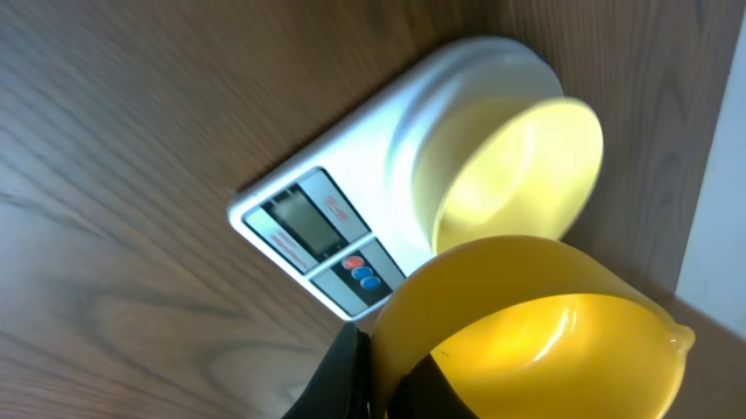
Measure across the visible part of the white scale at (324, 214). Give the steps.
Physical span: about 20.6 cm
Edges: (286, 271), (526, 48)
Apparent span = sqrt((526 - 286)^2 + (271 - 48)^2) = 328 px
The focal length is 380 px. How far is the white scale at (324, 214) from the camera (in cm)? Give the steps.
Distance from the camera = focal length * physical span / apparent span = 380 * 20.6 / 328 = 23.9 cm
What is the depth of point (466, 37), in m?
0.234
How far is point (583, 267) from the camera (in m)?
0.080
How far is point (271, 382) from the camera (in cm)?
32.6
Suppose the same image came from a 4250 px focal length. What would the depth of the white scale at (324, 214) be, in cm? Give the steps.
Distance from the camera = focal length * physical span / apparent span = 4250 * 20.6 / 328 = 266.9 cm
